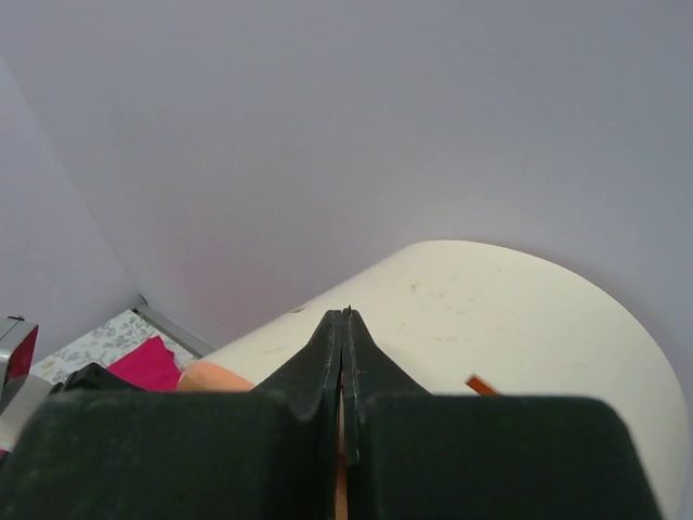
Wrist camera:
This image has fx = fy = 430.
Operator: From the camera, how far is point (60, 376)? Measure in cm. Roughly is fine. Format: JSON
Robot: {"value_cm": 65}
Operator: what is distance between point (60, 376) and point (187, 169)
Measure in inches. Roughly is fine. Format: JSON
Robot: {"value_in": 18}
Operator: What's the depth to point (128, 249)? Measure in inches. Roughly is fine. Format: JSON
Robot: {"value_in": 28}
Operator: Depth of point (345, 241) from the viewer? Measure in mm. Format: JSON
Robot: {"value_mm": 315}
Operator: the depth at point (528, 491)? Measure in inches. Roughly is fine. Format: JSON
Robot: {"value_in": 1}
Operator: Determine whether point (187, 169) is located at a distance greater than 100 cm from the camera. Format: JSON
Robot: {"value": false}
